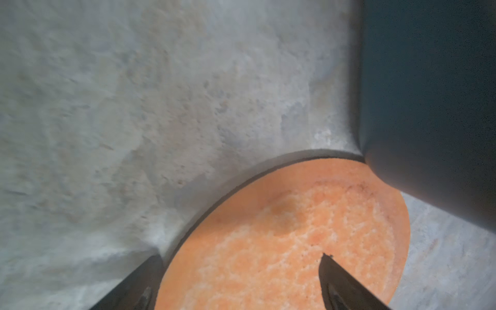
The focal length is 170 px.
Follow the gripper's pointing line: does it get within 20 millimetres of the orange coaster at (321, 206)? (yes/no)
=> No.
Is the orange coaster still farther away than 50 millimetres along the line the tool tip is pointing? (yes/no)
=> No.
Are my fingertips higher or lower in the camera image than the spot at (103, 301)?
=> Higher.
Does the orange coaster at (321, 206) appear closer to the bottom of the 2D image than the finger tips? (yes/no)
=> No.
